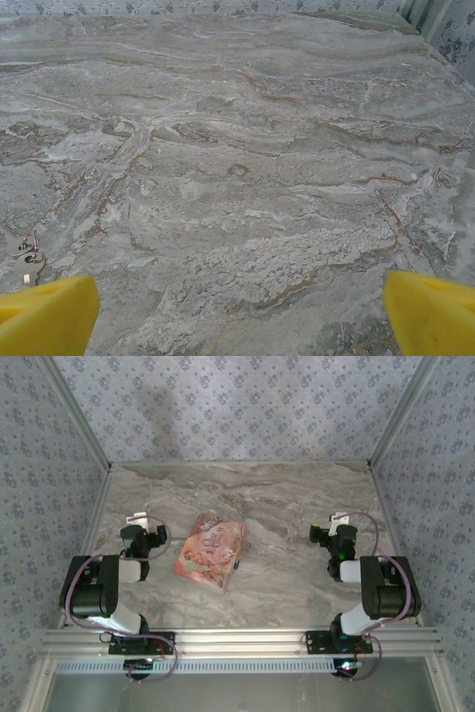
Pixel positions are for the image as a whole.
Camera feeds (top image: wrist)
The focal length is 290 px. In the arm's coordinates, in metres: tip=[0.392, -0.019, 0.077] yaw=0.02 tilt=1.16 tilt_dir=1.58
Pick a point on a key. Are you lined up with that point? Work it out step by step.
Key: pixel (28, 264)
Where the gripper would land, going straight down: (240, 335)
Error right in the image ~ -0.118 m
Error up in the image ~ 0.036 m
Image right, in the arm's axes = (cos(yaw), sin(yaw)) = (cos(0.02), sin(0.02)) = (1.000, 0.020)
Image up, in the arm's axes = (-sin(yaw), cos(yaw)) = (-0.020, 1.000)
Move = error right * image right + error up * image up = -0.118 * (1.000, 0.020) + 0.036 * (-0.020, 1.000) = (-0.119, 0.034) m
New position = tip + move = (0.392, -0.019) + (-0.119, 0.034) = (0.273, 0.015) m
Length of the move = sqrt((-0.119)**2 + 0.034**2) = 0.124 m
Lined up (within 0.02 m)? 0.124 >= 0.02, so no
